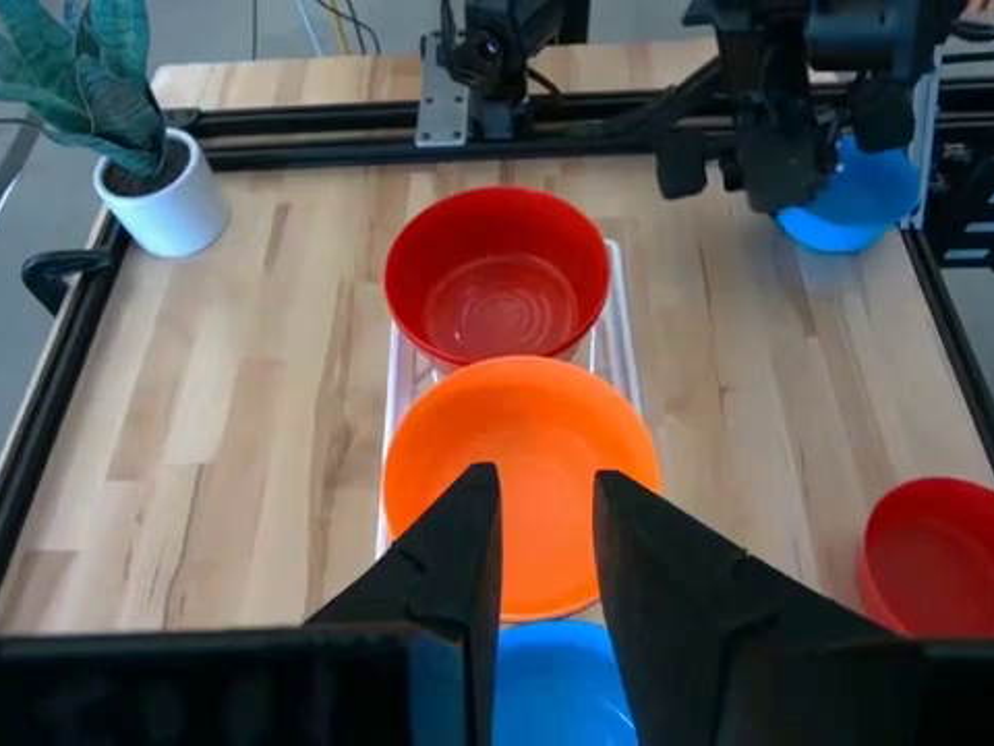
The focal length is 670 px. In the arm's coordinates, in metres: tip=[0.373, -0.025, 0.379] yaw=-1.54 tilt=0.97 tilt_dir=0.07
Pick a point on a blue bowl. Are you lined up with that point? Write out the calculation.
Blue bowl: pixel (553, 695)
Spot straight below the gripper: (543, 716)
Offset right in the picture: about 0.004 m
Offset up in the picture: about 0.007 m
Picture right, in the arm's axes = (cos(yaw), sin(yaw)) = (cos(-1.54), sin(-1.54)) = (0.031, -1.000)
Picture up, in the arm's axes = (-sin(yaw), cos(yaw)) = (1.000, 0.031)
Move = offset right * picture right + offset up * picture up = 0.004 * (0.031, -1.000) + 0.007 * (1.000, 0.031) = (0.007, -0.004) m
Goal = tip + move = (0.373, -0.025) + (0.007, -0.004) = (0.380, -0.029) m
Length of the move = sqrt(0.007^2 + (-0.004)^2) = 0.008 m
Lined up (within 0.02 m)? 0.008 < 0.02, so yes
